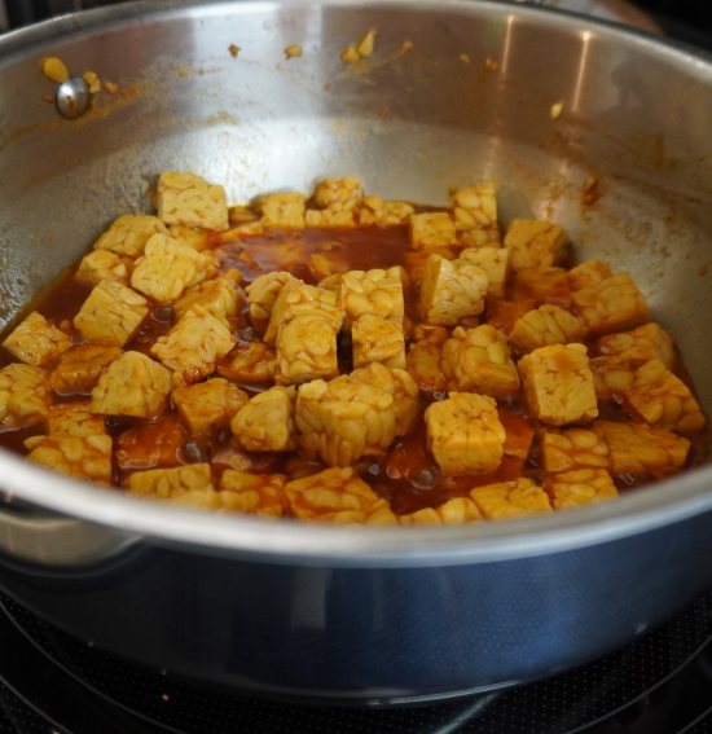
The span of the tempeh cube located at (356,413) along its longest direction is 3.2 centimetres.
